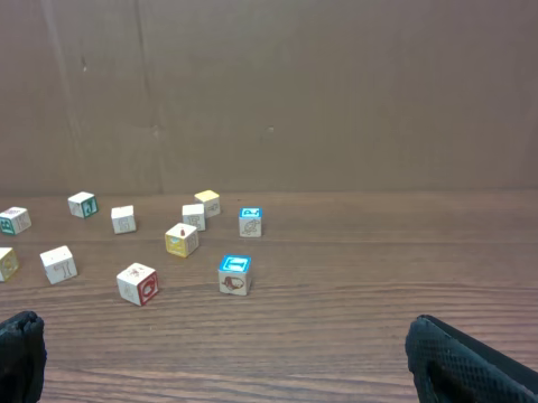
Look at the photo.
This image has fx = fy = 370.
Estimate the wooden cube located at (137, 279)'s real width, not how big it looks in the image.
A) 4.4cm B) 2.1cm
A
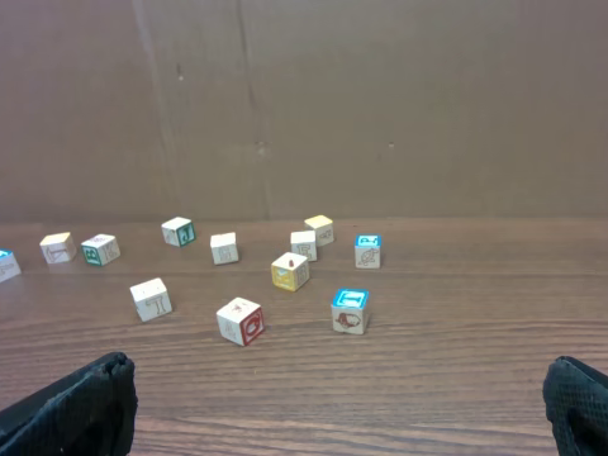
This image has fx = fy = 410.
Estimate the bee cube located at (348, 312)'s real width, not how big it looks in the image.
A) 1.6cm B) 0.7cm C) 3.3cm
C
